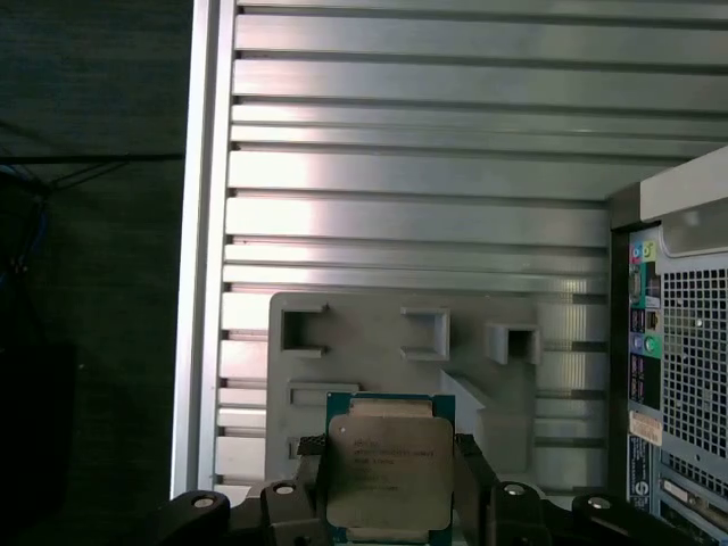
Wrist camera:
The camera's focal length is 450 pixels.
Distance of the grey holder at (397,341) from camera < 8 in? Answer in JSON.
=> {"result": false}
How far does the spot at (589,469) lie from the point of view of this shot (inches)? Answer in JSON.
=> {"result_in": 14}
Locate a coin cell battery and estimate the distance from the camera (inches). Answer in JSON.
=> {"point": null, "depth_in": null}
